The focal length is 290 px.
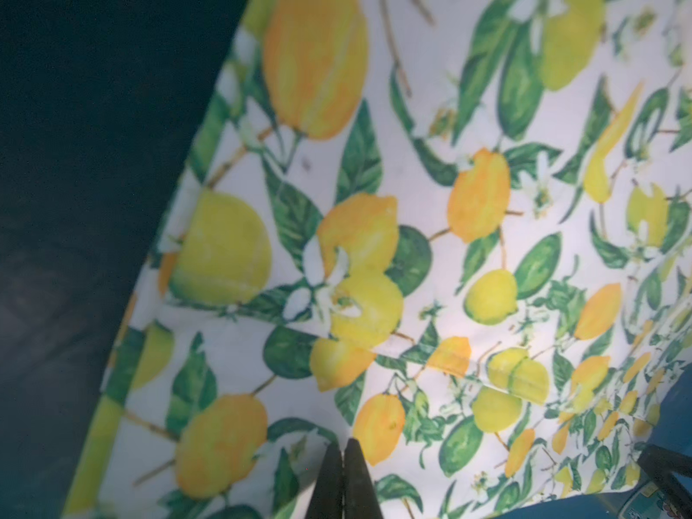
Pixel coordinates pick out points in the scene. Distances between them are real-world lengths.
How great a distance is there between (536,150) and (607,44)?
28 mm

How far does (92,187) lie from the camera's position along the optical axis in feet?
0.182

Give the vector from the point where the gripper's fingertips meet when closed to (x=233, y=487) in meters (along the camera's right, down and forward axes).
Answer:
(-0.029, 0.000, -0.016)

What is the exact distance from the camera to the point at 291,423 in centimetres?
7.8

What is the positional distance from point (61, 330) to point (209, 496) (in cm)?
5.2

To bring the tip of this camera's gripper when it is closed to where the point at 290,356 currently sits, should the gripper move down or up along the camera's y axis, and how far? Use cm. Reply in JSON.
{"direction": "up", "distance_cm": 3.4}

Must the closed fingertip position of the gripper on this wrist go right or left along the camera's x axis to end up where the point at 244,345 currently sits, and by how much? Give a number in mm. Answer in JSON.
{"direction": "left", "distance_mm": 23}

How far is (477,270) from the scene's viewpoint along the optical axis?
0.089 m

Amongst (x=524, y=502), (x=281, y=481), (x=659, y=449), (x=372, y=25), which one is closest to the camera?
(x=372, y=25)

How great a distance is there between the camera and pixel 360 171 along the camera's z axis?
6.6 centimetres

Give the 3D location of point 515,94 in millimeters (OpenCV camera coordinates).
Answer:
(41, -37, 73)

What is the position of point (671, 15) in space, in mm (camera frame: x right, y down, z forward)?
(89, -62, 84)

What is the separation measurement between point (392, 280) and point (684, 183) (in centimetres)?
13.0

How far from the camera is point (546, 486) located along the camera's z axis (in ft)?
0.520

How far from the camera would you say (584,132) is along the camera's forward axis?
86 mm

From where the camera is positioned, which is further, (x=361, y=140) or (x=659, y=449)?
(x=659, y=449)

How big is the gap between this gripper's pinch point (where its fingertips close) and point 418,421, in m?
0.028

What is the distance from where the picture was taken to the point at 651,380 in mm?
195

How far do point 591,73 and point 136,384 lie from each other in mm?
133

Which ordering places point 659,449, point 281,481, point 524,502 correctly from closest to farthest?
1. point 281,481
2. point 524,502
3. point 659,449

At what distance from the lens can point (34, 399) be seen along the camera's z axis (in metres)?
0.062

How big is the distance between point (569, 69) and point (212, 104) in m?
0.086

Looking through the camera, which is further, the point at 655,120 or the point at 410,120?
the point at 655,120

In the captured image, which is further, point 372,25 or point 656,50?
point 656,50

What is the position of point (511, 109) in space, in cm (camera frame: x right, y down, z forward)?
(4.1, -3.4, 7.4)

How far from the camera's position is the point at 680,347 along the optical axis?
0.650ft

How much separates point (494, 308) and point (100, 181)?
0.110 metres
